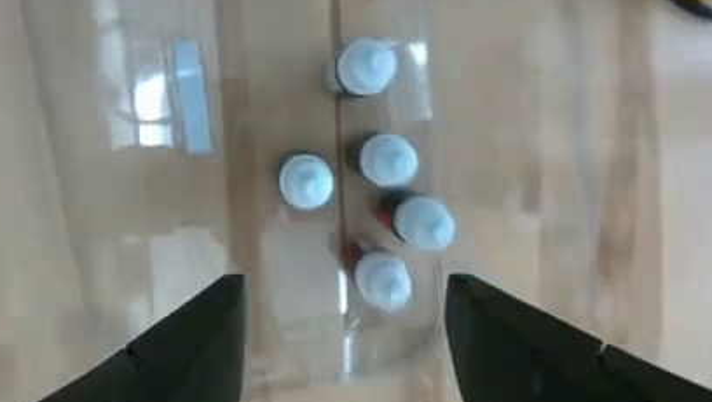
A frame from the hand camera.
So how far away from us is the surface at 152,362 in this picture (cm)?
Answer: around 6.8 cm
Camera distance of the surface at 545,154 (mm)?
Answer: around 244 mm
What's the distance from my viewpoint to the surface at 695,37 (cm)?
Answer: around 25.1 cm
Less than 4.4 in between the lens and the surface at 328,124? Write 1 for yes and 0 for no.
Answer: 0
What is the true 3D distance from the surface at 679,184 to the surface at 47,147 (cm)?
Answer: around 26.1 cm
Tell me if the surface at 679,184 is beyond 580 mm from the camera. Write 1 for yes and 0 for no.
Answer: 0
